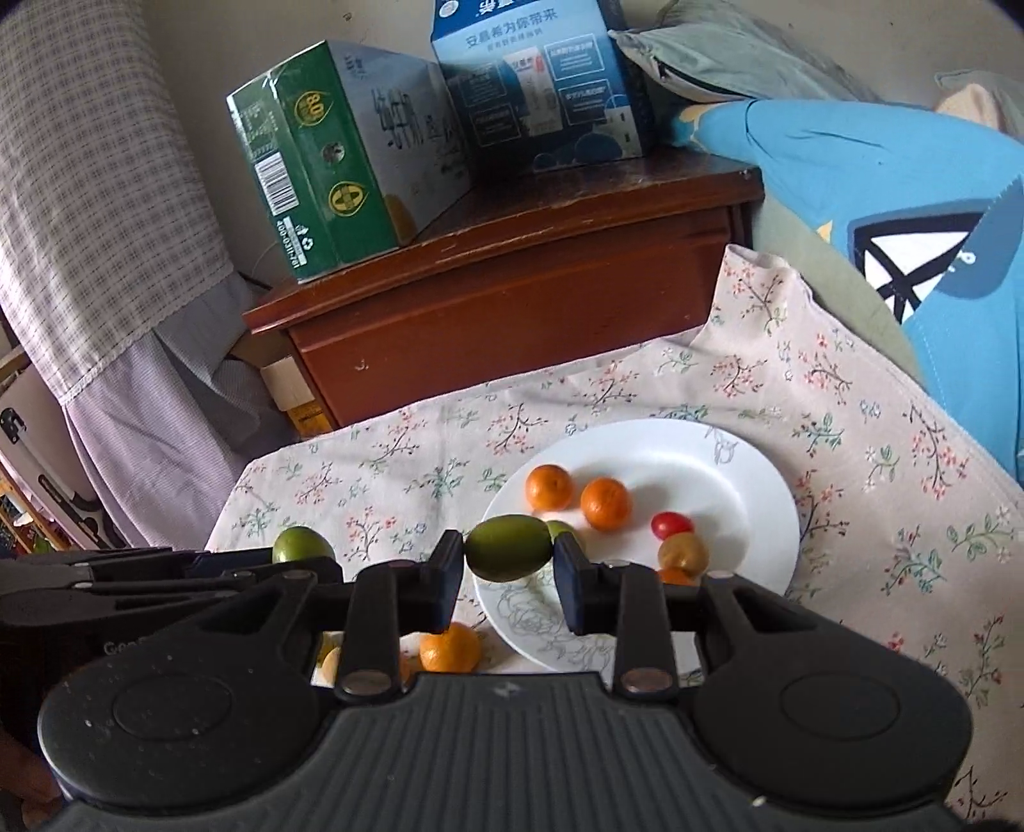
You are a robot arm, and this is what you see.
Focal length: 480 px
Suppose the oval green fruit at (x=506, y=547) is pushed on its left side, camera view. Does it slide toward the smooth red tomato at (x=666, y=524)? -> yes
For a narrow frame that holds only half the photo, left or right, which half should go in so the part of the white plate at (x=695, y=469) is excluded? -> left
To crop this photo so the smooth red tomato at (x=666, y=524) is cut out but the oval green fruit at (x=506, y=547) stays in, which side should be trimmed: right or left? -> right
